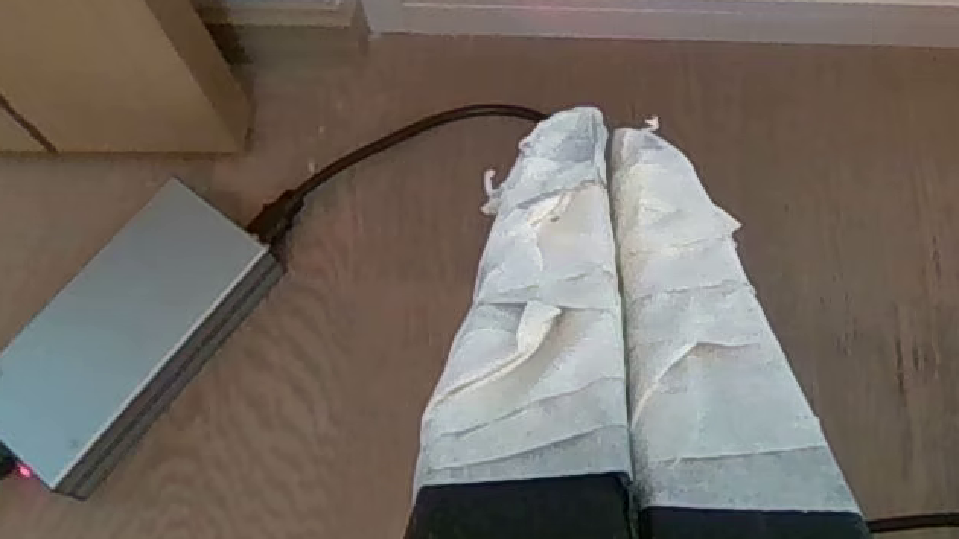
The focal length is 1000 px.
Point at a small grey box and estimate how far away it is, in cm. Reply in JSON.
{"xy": [86, 375], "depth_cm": 67.7}
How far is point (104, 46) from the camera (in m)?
0.639
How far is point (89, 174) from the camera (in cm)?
80.6
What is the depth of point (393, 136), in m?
0.809
